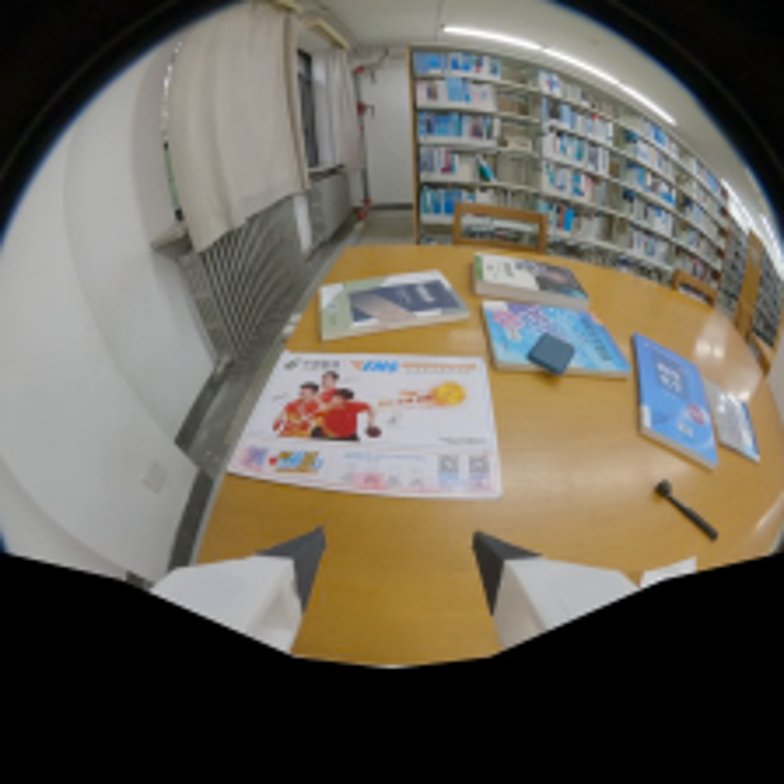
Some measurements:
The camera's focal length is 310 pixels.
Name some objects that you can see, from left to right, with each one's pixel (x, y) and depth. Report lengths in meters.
radiator: [253, 274]; 1.582 m
radiator: [330, 190]; 2.650 m
green and gray book: [404, 299]; 0.553 m
blue book: [453, 197]; 1.905 m
thick white book: [505, 278]; 0.586 m
blue book: [512, 330]; 0.480 m

